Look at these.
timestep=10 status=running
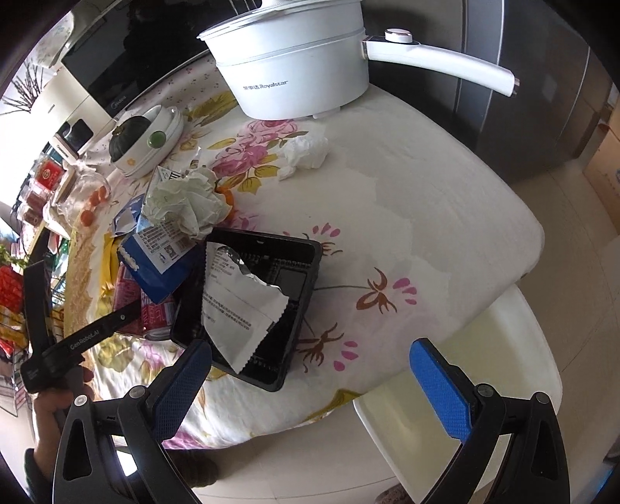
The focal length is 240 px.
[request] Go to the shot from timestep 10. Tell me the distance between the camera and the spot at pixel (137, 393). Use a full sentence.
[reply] The distance from the camera to the spot at pixel (137, 393) is 2.5in.
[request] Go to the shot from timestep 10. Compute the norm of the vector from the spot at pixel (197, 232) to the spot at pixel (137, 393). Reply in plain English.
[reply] Straight-line distance, the spot at pixel (197, 232) to the spot at pixel (137, 393): 6.2in.
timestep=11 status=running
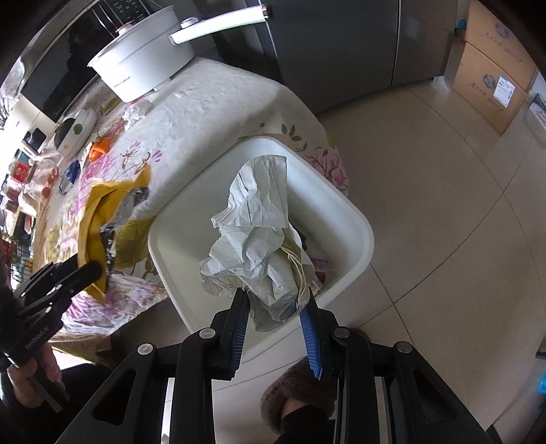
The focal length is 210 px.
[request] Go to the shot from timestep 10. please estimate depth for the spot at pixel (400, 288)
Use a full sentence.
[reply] The picture puts the spot at pixel (400, 288) at a depth of 7.3in.
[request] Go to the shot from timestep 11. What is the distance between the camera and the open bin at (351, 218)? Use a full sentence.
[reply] The estimated depth of the open bin at (351, 218) from the camera is 8.2in.
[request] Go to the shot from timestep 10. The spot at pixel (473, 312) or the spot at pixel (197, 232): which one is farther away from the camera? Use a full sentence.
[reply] Of the spot at pixel (473, 312) and the spot at pixel (197, 232), the one with the larger depth is the spot at pixel (197, 232).
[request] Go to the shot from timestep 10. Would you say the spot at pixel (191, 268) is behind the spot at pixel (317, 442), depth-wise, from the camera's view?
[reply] No.
